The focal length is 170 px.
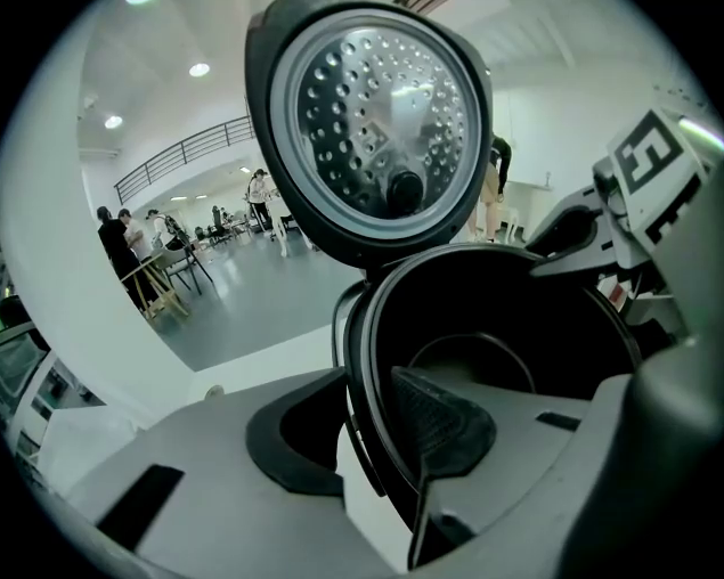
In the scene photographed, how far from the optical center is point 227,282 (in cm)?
201.4

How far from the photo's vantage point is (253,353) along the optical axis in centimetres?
36.0

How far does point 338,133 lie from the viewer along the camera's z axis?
0.347 ft

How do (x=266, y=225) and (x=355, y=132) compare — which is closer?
(x=355, y=132)

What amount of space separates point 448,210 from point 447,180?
0.036 meters

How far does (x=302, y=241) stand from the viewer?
276.1 cm

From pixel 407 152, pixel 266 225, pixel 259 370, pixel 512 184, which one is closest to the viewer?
pixel 407 152

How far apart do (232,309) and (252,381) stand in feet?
5.461

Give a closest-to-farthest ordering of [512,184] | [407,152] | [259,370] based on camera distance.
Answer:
[407,152]
[259,370]
[512,184]

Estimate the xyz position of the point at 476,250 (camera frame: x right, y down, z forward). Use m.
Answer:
(0.113, -0.039, 0.148)

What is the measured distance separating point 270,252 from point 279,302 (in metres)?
1.476

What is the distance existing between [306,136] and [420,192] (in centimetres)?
12.6

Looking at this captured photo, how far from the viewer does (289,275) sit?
1.923 m

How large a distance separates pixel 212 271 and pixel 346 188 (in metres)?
3.344

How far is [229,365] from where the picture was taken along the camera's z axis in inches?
13.13

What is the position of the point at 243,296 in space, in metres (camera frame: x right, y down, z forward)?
(-1.319, 0.088, 1.692)

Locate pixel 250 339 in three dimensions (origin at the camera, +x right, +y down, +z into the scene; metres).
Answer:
(-0.900, 0.404, 1.218)

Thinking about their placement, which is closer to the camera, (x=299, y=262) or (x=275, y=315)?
(x=275, y=315)

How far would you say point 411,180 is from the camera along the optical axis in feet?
0.505

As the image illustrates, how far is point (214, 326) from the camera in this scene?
1.350 meters

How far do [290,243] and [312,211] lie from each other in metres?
3.002

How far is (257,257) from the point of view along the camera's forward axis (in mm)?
2544

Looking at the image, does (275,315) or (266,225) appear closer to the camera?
(275,315)
